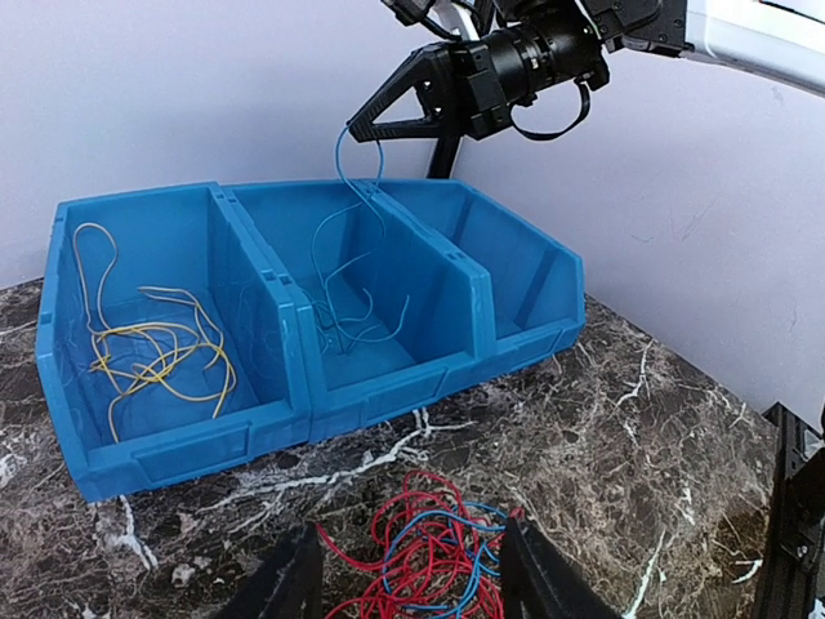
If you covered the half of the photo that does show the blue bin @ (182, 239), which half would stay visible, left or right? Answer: right
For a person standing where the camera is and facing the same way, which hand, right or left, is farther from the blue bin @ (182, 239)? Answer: right
